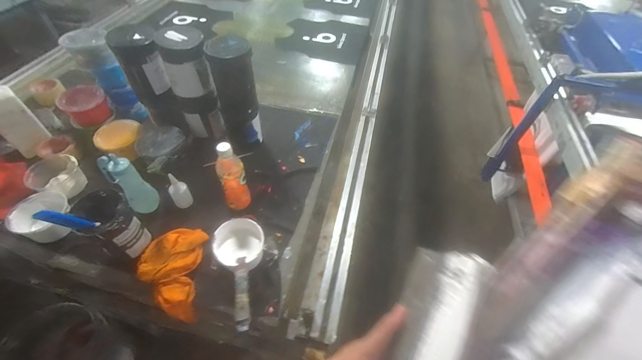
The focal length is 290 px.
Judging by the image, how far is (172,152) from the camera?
827 mm

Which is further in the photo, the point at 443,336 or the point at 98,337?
the point at 98,337

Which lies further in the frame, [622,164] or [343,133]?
[343,133]

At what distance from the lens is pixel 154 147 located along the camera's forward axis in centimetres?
84.2

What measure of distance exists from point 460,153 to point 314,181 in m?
1.686

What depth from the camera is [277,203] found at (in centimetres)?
82.0

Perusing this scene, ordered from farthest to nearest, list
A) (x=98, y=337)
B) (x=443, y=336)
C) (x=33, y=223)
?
(x=98, y=337) > (x=33, y=223) > (x=443, y=336)

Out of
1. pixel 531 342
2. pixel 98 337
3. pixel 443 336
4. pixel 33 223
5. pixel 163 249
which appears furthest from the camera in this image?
pixel 98 337

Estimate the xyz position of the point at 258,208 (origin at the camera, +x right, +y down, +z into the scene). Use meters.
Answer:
(-0.175, 0.081, 0.810)

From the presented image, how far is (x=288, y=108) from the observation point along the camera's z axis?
1095 millimetres

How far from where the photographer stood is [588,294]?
1.025 ft

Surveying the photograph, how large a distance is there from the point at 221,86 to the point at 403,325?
0.733 metres

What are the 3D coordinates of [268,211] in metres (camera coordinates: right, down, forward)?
(-0.146, 0.087, 0.806)

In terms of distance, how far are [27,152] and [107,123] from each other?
15.41 inches

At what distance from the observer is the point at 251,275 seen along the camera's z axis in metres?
0.676

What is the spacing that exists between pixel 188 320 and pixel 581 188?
2.526ft

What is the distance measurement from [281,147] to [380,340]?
2.291 ft

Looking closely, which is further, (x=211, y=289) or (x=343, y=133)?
(x=343, y=133)

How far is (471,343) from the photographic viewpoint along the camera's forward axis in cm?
35.8

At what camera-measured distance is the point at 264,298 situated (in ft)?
2.140

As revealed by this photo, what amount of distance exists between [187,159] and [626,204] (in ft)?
3.034

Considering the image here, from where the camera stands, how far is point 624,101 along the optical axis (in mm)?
1196

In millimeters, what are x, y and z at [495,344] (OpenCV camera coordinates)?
(208, 197, 346)
